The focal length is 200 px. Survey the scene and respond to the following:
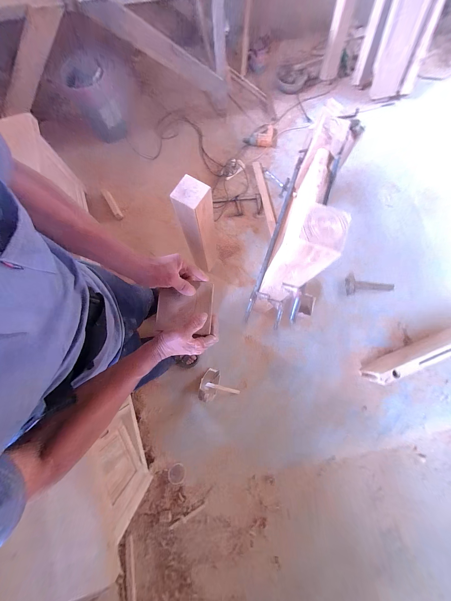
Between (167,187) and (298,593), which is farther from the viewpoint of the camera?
(167,187)

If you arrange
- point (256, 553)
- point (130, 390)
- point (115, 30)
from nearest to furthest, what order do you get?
point (130, 390), point (256, 553), point (115, 30)

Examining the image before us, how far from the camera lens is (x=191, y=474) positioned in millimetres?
1136

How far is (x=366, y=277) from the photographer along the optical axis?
4.694ft

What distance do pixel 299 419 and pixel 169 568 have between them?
1.08 meters

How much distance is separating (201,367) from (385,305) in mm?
1338

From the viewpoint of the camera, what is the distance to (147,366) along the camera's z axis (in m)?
0.37

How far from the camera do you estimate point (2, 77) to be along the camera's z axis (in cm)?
148.2

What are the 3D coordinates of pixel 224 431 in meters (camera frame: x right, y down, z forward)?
(-0.004, 0.761, 1.161)

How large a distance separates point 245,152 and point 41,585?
2.64m

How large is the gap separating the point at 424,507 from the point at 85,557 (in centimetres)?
178.5

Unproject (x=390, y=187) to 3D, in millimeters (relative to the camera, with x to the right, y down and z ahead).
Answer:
(1381, -949, 1673)

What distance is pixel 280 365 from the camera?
4.254 feet

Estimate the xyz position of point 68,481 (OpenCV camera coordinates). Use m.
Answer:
(-0.618, 0.712, 0.788)

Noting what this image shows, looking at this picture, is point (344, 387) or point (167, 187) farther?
point (167, 187)

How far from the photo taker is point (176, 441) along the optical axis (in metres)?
1.16

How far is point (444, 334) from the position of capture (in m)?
1.30

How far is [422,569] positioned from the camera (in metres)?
1.09

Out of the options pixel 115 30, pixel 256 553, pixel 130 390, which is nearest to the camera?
pixel 130 390

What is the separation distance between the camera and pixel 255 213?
1565mm

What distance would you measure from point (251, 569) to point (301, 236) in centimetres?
169.2

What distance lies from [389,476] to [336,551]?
561 mm
